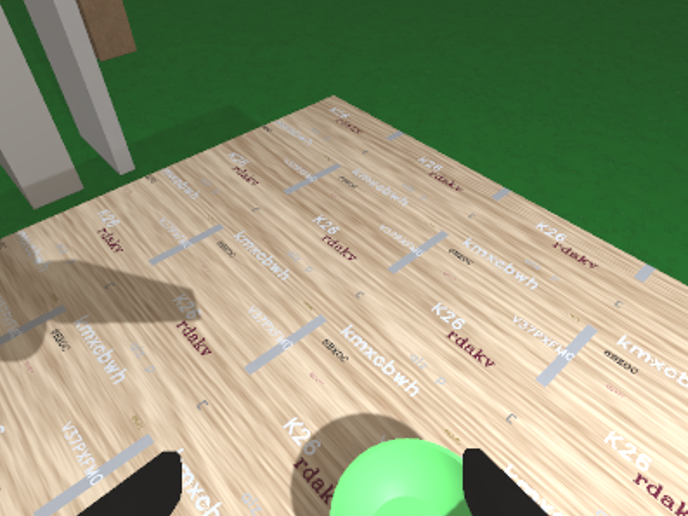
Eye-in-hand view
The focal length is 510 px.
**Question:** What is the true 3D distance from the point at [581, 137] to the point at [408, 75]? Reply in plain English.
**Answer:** distance from the point at [581, 137] to the point at [408, 75] is roughly 0.76 m

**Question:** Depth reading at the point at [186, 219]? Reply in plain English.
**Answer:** The picture puts the point at [186, 219] at a depth of 0.53 m.

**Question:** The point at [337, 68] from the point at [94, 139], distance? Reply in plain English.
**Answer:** The point at [94, 139] lies at a distance from the point at [337, 68] of about 1.05 m.

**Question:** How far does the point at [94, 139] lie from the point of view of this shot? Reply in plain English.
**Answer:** The depth of the point at [94, 139] is 1.69 m.

